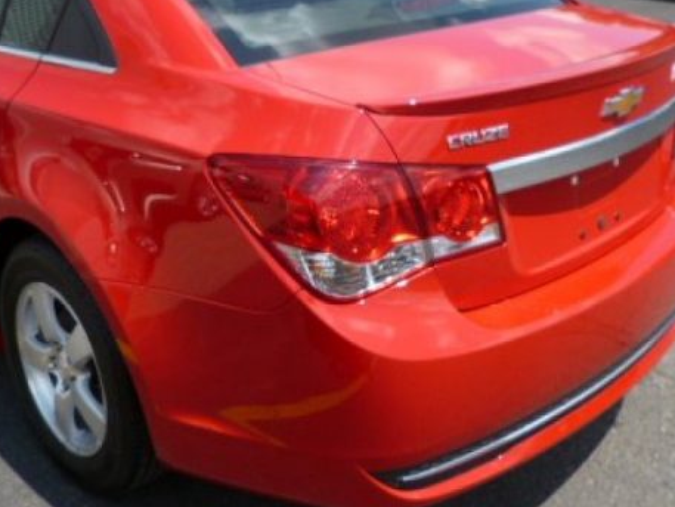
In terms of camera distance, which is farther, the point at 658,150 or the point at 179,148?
the point at 658,150

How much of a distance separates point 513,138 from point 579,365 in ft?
1.93

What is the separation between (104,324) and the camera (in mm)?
2377

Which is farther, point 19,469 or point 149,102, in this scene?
point 19,469

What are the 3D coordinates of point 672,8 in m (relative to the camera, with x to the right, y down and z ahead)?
(4.06, -2.99, 11.98)

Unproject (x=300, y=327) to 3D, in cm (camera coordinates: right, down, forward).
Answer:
(-8, 15, 199)

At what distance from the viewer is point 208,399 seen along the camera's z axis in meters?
2.19

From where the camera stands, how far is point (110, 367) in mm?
2396

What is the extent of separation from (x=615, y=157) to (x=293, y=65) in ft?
2.71

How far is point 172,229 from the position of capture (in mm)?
2127

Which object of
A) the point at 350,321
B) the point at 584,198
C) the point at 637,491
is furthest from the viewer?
the point at 637,491

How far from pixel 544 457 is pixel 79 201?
61.1 inches

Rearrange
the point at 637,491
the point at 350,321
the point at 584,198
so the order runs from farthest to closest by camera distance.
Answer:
1. the point at 637,491
2. the point at 584,198
3. the point at 350,321

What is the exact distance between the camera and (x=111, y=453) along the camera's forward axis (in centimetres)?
254

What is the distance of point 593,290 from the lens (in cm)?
237

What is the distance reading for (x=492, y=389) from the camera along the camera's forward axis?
2.14 meters

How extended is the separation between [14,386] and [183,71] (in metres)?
1.40

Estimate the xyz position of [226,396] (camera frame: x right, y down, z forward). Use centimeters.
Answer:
(-25, 32, 216)

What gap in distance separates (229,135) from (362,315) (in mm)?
477

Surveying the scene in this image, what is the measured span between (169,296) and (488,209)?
0.73 metres

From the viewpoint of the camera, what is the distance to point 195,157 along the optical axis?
2071mm

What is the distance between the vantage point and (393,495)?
84.1 inches

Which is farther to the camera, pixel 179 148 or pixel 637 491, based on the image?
pixel 637 491
